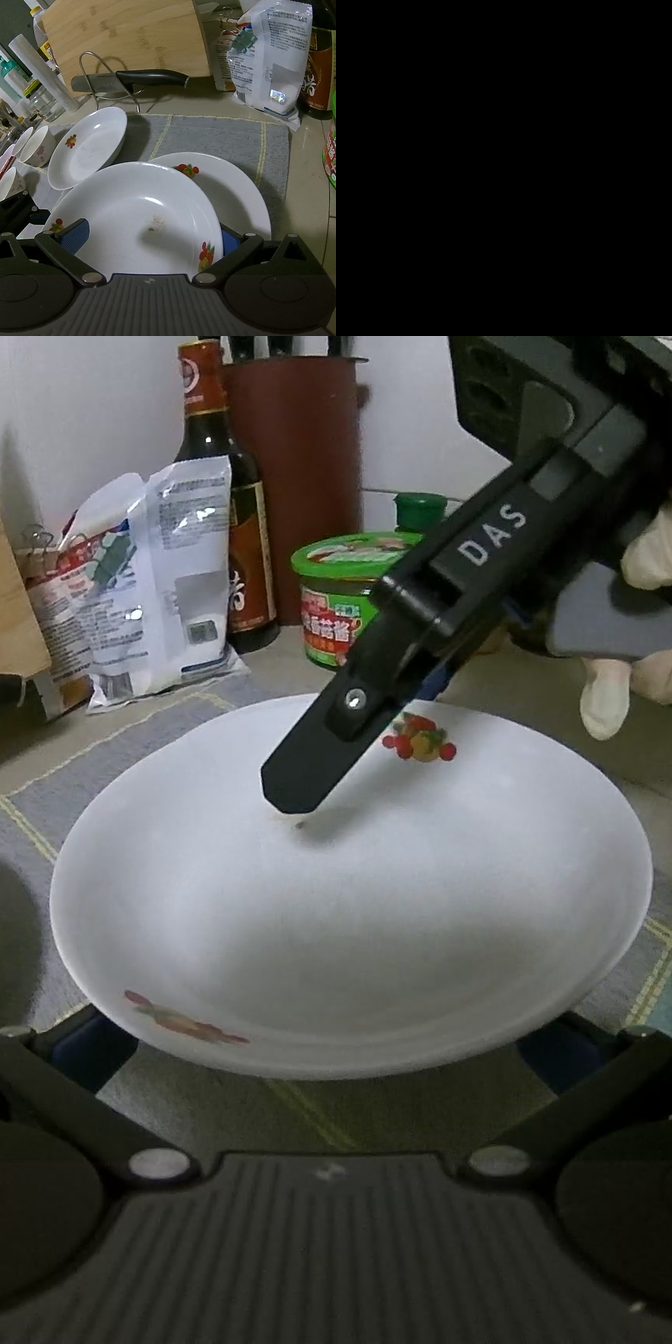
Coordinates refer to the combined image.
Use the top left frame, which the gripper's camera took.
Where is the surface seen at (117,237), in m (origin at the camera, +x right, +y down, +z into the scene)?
(-0.046, 0.065, 0.167)

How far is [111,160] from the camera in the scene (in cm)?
26.3

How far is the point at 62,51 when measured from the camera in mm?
324

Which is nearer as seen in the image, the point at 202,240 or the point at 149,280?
the point at 149,280

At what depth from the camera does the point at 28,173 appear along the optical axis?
1.337 ft

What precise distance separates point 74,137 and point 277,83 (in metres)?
0.36

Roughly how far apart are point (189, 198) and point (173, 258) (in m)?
0.05

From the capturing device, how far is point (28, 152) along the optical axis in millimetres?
394

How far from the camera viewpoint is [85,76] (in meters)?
0.32

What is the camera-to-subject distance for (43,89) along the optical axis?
0.48 metres

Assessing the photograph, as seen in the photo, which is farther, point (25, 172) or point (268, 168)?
point (25, 172)

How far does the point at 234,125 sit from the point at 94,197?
19.1cm

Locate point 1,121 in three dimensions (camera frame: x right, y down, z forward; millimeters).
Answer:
(-1121, -338, 911)

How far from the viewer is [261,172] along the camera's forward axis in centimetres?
18.8

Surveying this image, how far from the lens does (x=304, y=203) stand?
5.93 inches

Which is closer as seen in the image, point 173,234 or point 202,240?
point 202,240

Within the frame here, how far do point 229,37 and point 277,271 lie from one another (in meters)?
0.29
